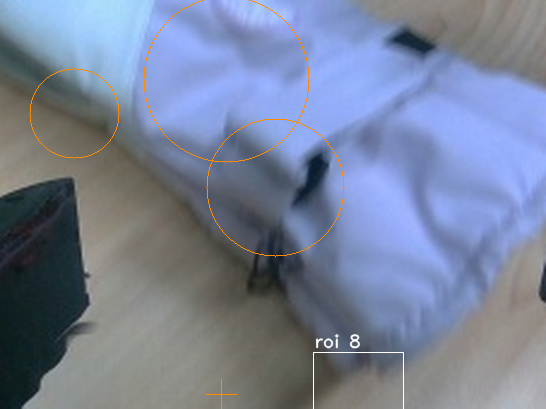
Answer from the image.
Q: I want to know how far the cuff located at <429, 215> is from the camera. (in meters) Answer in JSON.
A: {"value_m": 0.145}
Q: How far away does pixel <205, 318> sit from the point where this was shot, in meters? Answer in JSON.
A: {"value_m": 0.188}
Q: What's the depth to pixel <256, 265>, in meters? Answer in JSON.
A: {"value_m": 0.195}
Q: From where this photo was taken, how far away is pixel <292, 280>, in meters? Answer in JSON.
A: {"value_m": 0.170}
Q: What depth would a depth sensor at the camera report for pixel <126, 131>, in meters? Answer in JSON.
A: {"value_m": 0.177}
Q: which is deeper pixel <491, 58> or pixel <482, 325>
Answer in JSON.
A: {"value": "pixel <491, 58>"}
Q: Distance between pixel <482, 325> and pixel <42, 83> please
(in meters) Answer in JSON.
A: {"value_m": 0.204}
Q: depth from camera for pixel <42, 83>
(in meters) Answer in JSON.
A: {"value_m": 0.218}
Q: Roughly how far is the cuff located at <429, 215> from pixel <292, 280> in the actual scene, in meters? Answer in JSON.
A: {"value_m": 0.050}
